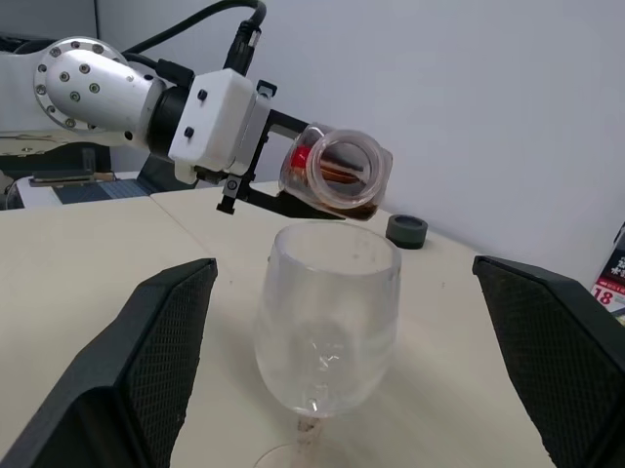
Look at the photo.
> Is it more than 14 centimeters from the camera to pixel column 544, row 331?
no
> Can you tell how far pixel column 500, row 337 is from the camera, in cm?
9.1 centimeters
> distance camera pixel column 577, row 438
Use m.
0.065 meters
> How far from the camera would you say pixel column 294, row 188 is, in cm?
22.0 centimeters
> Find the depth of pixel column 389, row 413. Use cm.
30.5 centimeters
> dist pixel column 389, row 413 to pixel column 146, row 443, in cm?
28.2 centimeters
